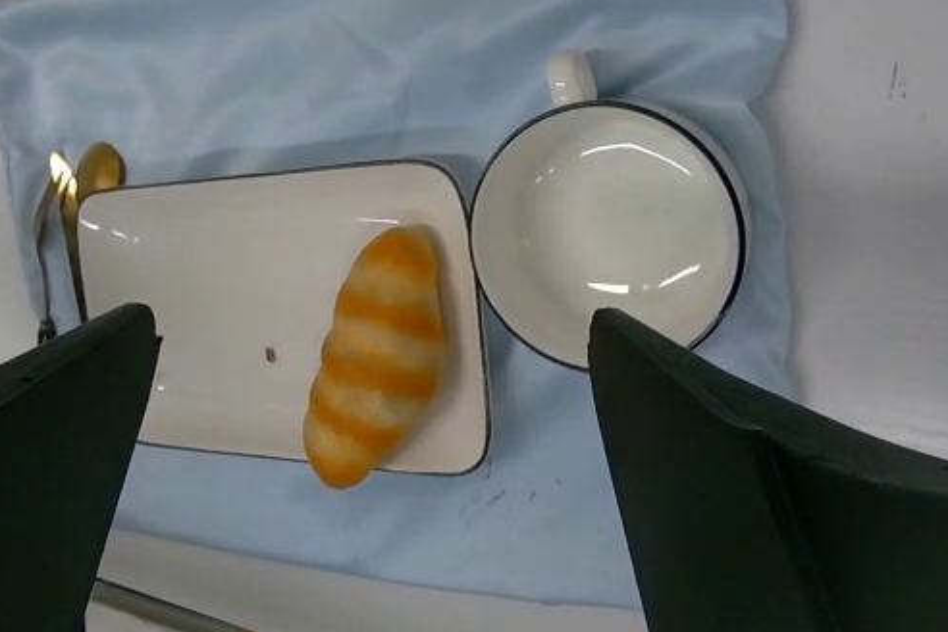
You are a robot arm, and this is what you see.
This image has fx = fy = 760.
| the bread at pixel 384,347 length estimate | 0.129 m. |
| the bread at pixel 384,347/the white plate at pixel 237,261 farther from lens | The white plate. |
| gripper opening for the bread at pixel 384,347 | 0.056 m. |
| the white cup at pixel 609,203 depth value | 0.321 m. |
